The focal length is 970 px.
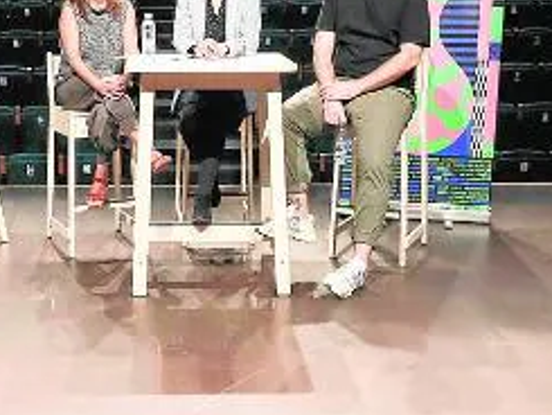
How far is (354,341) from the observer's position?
336cm

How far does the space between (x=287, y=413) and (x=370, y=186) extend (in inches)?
55.9

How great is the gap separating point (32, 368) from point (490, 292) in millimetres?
1844

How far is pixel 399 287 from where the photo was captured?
397 cm

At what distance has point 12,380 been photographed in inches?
119

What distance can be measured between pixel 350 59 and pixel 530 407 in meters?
1.81

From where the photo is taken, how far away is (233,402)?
286cm

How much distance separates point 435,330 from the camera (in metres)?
3.48

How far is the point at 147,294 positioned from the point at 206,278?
1.03ft

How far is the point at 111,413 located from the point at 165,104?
399 centimetres

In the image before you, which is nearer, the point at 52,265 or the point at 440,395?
the point at 440,395

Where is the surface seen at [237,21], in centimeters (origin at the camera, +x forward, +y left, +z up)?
(433, 17, 82)

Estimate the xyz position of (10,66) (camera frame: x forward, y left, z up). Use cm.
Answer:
(690, 186, 98)

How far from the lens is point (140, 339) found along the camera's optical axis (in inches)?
133

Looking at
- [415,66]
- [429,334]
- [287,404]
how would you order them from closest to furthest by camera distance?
[287,404]
[429,334]
[415,66]

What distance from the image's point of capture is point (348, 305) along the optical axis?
12.3 ft

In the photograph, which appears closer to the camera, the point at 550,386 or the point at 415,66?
the point at 550,386

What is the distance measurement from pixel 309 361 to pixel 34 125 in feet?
12.1

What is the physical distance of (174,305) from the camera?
3.72 metres

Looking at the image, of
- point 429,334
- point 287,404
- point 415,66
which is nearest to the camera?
point 287,404

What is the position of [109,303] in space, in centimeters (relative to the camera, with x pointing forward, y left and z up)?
(375, 64, -37)

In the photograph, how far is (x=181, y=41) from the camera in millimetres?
4357

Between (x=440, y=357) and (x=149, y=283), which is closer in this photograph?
(x=440, y=357)
